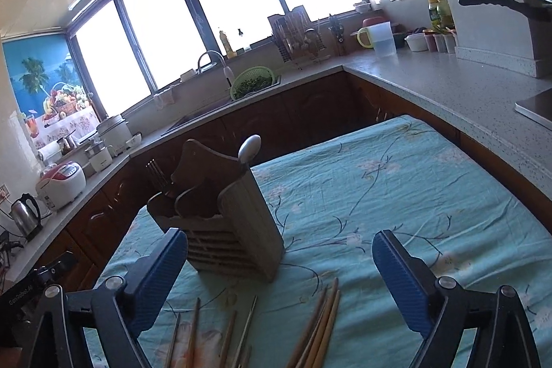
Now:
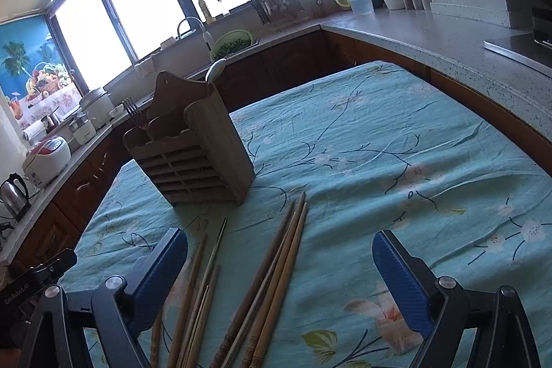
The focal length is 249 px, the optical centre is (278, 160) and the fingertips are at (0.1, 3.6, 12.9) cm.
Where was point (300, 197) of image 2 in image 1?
[333, 283]
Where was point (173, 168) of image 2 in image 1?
[201, 243]
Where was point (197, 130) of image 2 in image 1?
[230, 218]
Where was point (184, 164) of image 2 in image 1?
[214, 243]
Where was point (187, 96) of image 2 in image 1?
[216, 170]
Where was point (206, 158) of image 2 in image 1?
[238, 242]
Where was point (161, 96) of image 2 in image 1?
[188, 165]
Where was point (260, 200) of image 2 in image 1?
[291, 281]
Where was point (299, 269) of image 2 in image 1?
[331, 357]
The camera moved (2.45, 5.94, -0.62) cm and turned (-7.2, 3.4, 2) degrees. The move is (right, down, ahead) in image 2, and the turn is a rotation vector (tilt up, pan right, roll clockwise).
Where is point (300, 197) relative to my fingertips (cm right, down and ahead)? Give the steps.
Match in image 1: (333, 283)
Lens distortion: too large to triangulate
Estimated depth ≈ 26.5 cm
Right of the camera = (x − centre x) × depth ÷ focal length = (300 − 278) × 26.5 ÷ 249 = 2.3 cm
Down from the camera = (y − centre y) × depth ÷ focal length = (197 − 160) × 26.5 ÷ 249 = 3.9 cm
From the fingertips = (right, down, depth) − fingertips = (2.3, 3.9, 26.5) − (0.1, 3.6, 12.9) = (2.2, 0.3, 13.6) cm
Between the fingers? no
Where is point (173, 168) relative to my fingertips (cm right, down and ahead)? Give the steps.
Match in image 1: (201, 243)
Lens distortion: too large to triangulate
Estimated depth ≈ 29.1 cm
Right of the camera ≈ -13.1 cm
Down from the camera ≈ 0.9 cm
From the fingertips = (right, down, depth) − fingertips = (-13.1, 0.9, 29.1) − (0.1, 3.6, 12.9) = (-13.2, -2.7, 16.2) cm
Between the fingers? no
